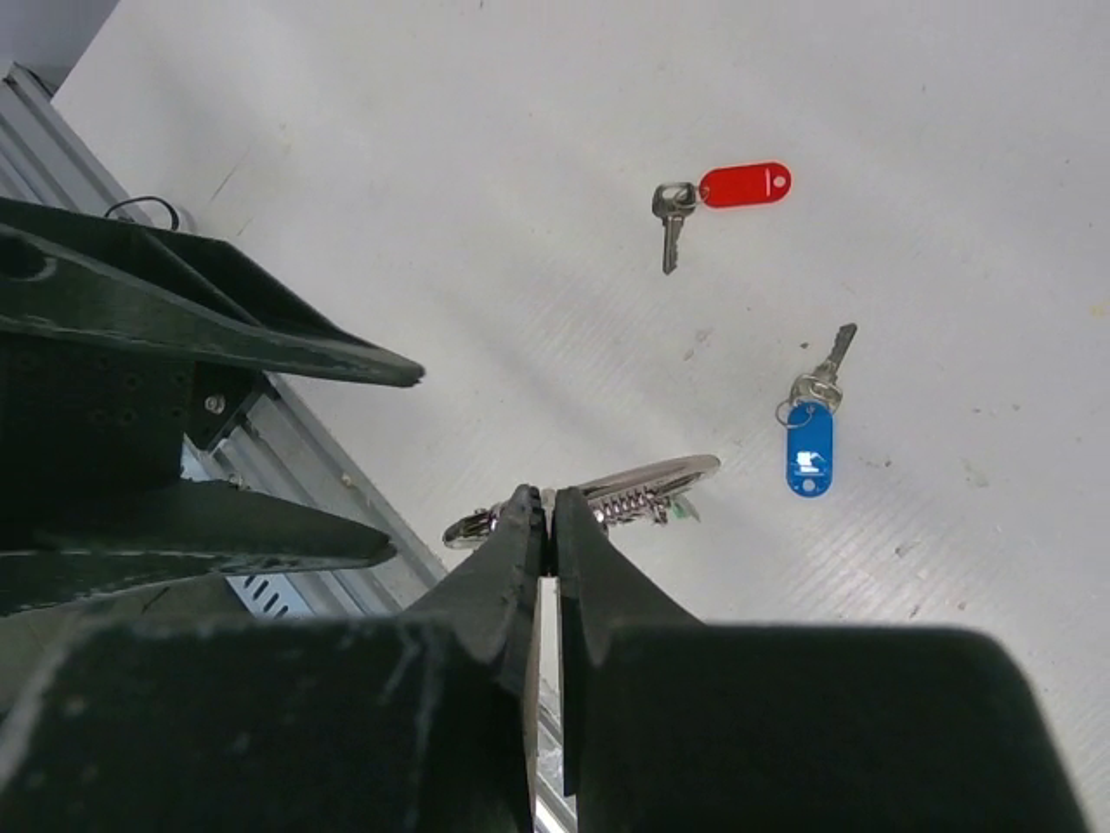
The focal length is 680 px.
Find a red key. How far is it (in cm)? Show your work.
Location: (760, 183)
Endpoints: (699, 191), (792, 179)
Size in the image = √((792 - 699)² + (191 - 179)²) = 94 px
True size ≈ 5.0 cm
Distance from the camera = focal length · true size / size in the image = 680 · 5.0 / 94 = 36.2 cm
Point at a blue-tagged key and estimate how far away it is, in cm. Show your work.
Location: (810, 406)
Endpoints: (782, 403), (833, 411)
Size in the image = √((833 - 782)² + (411 - 403)²) = 52 px
True size ≈ 2.6 cm
Distance from the camera = focal length · true size / size in the image = 680 · 2.6 / 52 = 34.0 cm
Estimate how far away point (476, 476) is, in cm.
40.7
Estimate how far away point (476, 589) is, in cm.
8.8
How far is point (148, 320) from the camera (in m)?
0.136
